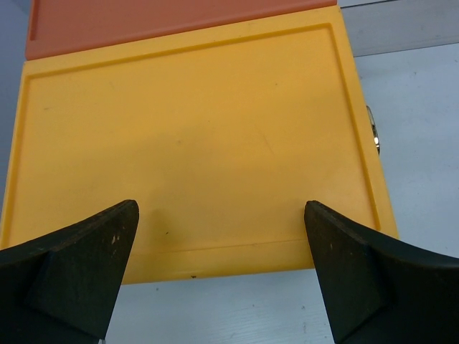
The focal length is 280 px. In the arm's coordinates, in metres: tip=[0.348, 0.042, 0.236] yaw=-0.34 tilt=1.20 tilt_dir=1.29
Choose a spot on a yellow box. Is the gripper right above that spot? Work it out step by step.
Yellow box: pixel (225, 125)
Where the gripper would land: (224, 210)
Offset right in the picture ≈ 0.001 m
Offset up in the picture ≈ 0.053 m
Picture right, in the arm's axes = (cos(yaw), sin(yaw)) = (cos(-0.34), sin(-0.34)) = (0.943, -0.333)
Picture up, in the arm's axes = (-sin(yaw), cos(yaw)) = (0.333, 0.943)
Move = offset right × picture right + offset up × picture up = 0.001 × (0.943, -0.333) + 0.053 × (0.333, 0.943) = (0.019, 0.050) m
New position = tip + move = (0.348, 0.042) + (0.019, 0.050) = (0.367, 0.092) m
Length of the move = √(0.019² + 0.050²) = 0.053 m
Lined up (within 0.02 m)? 0.053 ≥ 0.02, so no
